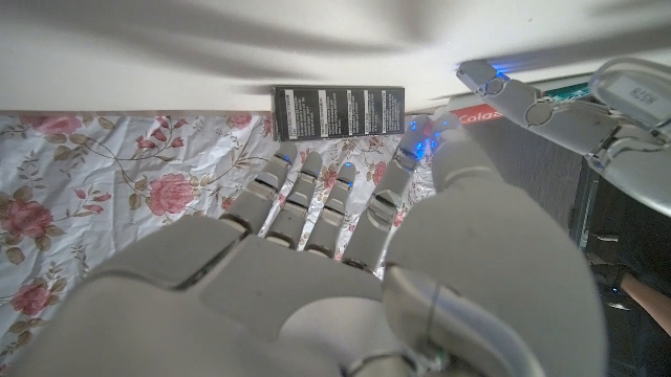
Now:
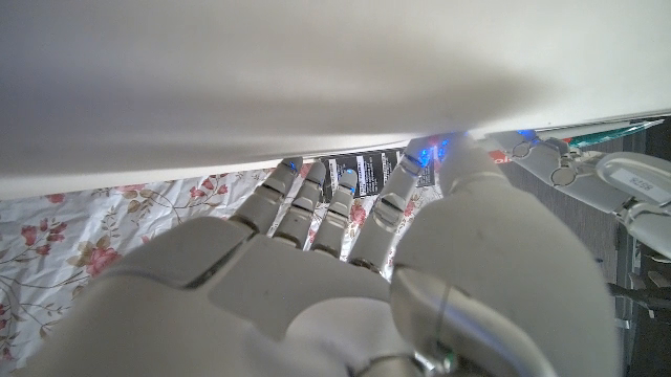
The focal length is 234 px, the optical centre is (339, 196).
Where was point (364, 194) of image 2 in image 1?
[325, 135]
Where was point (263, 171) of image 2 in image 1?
[227, 122]
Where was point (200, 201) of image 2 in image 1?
[150, 154]
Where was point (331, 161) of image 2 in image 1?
[288, 92]
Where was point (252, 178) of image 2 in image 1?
[213, 132]
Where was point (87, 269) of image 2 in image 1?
[3, 225]
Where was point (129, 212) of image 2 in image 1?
[56, 159]
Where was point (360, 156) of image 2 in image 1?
[322, 90]
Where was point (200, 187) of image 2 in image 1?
[150, 138]
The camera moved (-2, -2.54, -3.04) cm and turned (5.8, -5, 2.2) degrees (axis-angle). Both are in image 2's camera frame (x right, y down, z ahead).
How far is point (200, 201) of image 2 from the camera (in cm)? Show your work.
Same point in image 1: (150, 154)
Lens distortion: small
Without the rotation = (150, 154) rotated by (-5.8, 5, -2.2) degrees = (182, 186)
Disparity in x = 182 - 200 = -18 px
Pixels from centre = 182 - 339 = -157 px
Depth = (focal length * move right - pixels from centre * move ahead) / disparity = (234 * (-2) - (-157) * (-3.04)) / (-18) = (-468 - 477.28) / (-18) = -945.28 / (-18) = 52.5 cm
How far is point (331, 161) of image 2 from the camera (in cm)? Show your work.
Same point in image 1: (288, 92)
Lens distortion: small, but non-square pixels can throw off triangulation
Estimated depth: about 23.1 cm
